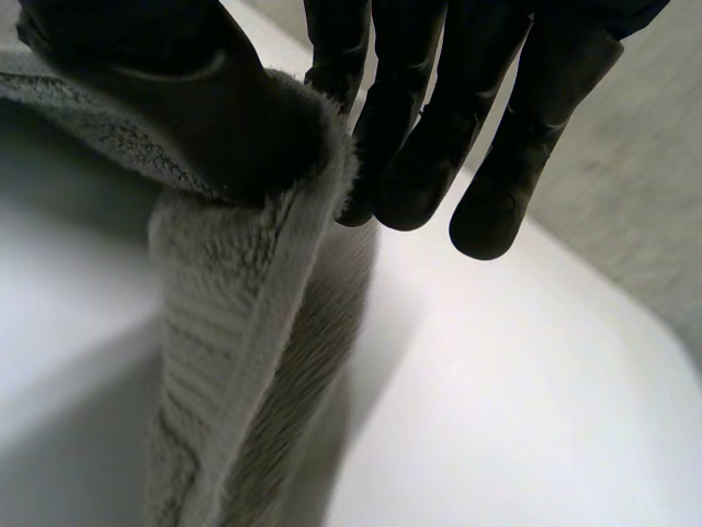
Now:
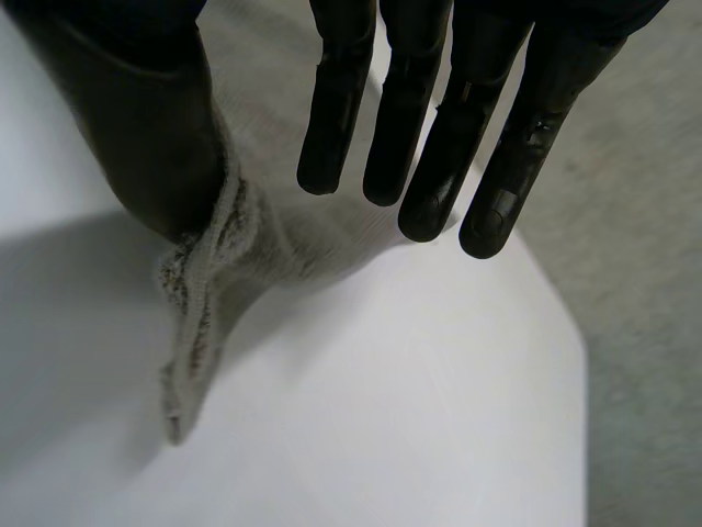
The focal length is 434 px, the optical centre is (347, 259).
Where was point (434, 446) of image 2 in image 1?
[585, 482]
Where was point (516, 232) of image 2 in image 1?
[558, 242]
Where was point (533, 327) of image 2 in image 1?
[619, 331]
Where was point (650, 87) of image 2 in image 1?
[641, 70]
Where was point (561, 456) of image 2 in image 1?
out of view
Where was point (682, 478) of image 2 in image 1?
out of view
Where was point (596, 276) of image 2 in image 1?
[658, 262]
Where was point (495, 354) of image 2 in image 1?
[597, 367]
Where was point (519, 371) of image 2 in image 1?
[628, 380]
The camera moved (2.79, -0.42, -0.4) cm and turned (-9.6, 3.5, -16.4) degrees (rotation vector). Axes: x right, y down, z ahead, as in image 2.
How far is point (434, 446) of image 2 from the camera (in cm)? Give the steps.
In image 1: (585, 482)
Lens distortion: small
Corrected for the turn = (585, 482) rotated by (9.6, -3.5, 16.4) degrees = (481, 440)
Disparity in x = 481 - 434 = 47 px
Pixels from centre = 481 - 347 = 134 px
Depth = (focal length * move right - pixels from centre * move ahead) / disparity = (434 * 2.79 - 134 * (-0.4)) / 47 = (1210.86 - (-53.6)) / 47 = 1264.46 / 47 = 26.9 cm
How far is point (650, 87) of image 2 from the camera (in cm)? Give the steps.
In image 1: (641, 70)
Lens distortion: small
Corrected for the turn = (641, 70) rotated by (9.6, -3.5, 16.4) degrees = (676, 81)
Disparity in x = 676 - 650 = 26 px
Pixels from centre = 676 - 347 = 329 px
Depth = (focal length * move right - pixels from centre * move ahead) / disparity = (434 * 2.79 - 329 * (-0.4)) / 26 = (1210.86 - (-131.6)) / 26 = 1342.46 / 26 = 51.6 cm
